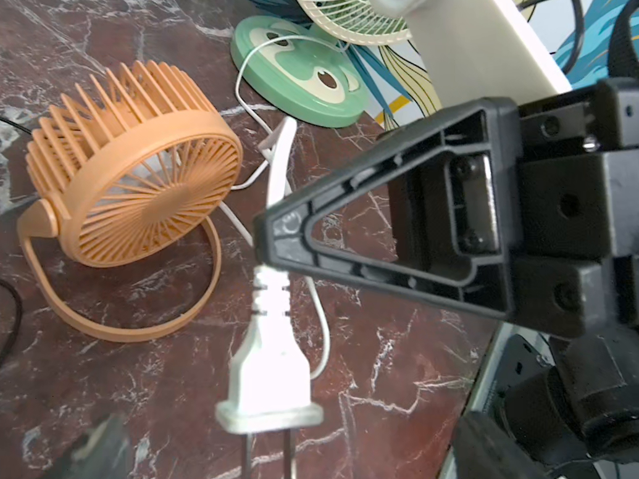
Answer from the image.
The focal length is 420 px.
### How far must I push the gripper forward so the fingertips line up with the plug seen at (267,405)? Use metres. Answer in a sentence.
Along the gripper's pointing direction, the plug seen at (267,405) lies ahead of the fingertips by 0.014 metres.

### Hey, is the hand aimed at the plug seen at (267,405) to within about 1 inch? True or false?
true

